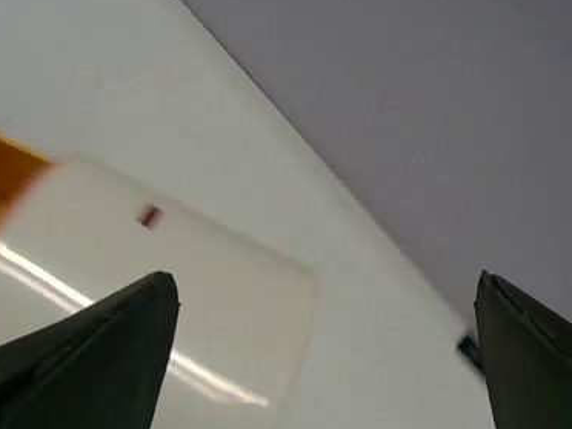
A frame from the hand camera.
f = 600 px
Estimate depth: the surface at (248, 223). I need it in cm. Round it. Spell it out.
sixty-five centimetres
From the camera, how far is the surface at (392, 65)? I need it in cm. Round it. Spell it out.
sixty centimetres
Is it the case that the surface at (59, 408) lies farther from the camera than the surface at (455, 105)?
nope
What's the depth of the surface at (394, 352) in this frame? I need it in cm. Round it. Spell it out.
sixty-three centimetres
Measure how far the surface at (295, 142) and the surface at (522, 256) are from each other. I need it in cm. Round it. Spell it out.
thirty centimetres
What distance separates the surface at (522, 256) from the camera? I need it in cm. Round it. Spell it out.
sixty centimetres
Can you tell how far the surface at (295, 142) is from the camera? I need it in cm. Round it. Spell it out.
seventy-three centimetres
